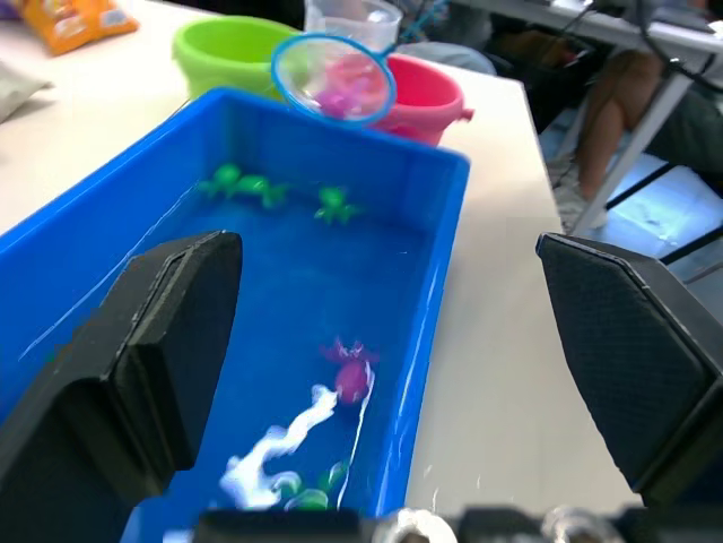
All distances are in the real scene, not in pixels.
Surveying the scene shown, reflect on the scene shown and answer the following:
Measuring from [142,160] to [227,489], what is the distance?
0.186 metres

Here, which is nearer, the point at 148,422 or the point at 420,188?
the point at 148,422

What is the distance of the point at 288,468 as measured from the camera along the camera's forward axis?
0.205m

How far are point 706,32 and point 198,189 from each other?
4.156ft

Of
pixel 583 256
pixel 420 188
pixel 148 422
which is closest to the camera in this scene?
pixel 148 422

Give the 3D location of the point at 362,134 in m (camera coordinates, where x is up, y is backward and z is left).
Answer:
(0.095, -0.313, -0.001)

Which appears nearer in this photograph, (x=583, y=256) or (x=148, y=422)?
(x=148, y=422)

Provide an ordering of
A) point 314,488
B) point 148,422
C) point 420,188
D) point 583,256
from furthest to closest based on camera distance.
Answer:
point 420,188
point 314,488
point 583,256
point 148,422

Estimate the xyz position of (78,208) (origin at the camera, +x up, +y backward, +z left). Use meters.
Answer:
(0.030, -0.222, 0.142)

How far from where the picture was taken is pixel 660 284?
0.067 metres

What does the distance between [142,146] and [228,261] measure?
212 millimetres

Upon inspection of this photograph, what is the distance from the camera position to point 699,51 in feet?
3.279

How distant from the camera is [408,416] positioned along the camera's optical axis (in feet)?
0.583

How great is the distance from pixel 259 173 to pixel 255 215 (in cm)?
4.1

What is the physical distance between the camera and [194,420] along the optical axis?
0.069 meters

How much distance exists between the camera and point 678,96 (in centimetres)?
110.2

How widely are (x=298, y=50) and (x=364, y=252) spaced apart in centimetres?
15.7

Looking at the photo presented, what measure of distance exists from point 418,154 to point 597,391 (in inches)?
10.08

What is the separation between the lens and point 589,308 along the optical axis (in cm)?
8.0

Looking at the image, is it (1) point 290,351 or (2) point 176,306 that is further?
(1) point 290,351

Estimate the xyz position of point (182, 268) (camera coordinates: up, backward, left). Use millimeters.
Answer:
(0, -69, 28)

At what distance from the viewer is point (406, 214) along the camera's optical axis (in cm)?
33.5

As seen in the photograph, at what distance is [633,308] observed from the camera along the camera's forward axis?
67mm
